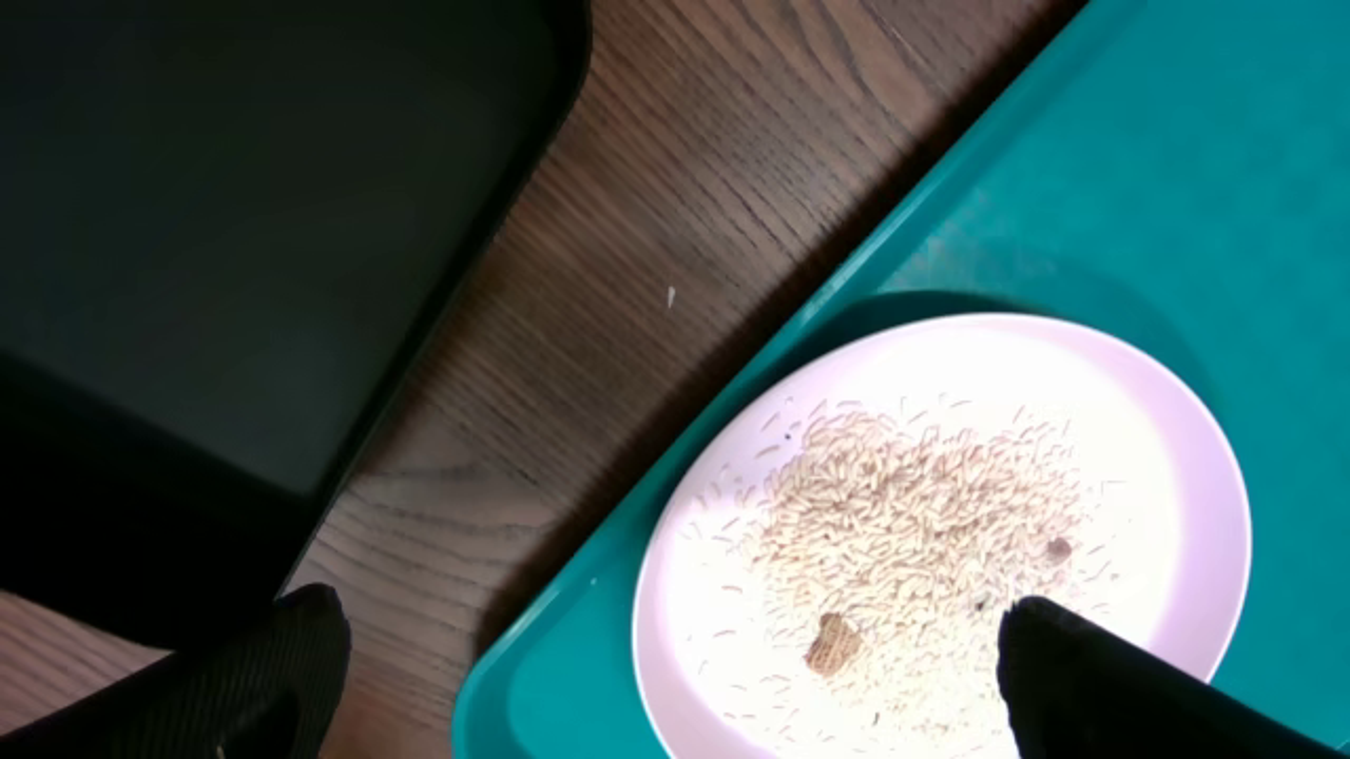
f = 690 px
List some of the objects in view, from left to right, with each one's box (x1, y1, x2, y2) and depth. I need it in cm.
1. black tray: [0, 0, 589, 647]; 17.6 cm
2. teal tray: [451, 0, 1350, 759]; 19.0 cm
3. white plate: [633, 314, 1251, 759]; 19.8 cm
4. brown crumb: [806, 614, 863, 677]; 21.1 cm

